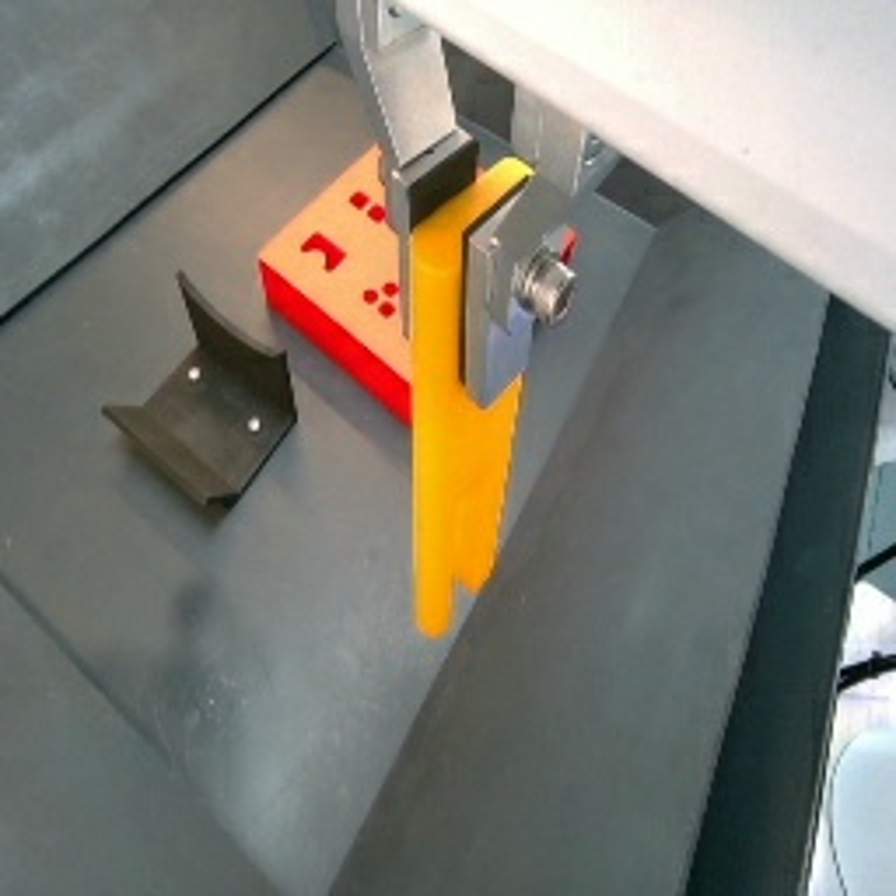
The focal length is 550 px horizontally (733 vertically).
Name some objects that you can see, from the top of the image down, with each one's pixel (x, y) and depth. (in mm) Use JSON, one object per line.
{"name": "red block", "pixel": [334, 274], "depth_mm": 519}
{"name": "black curved bracket", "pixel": [229, 404], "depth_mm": 501}

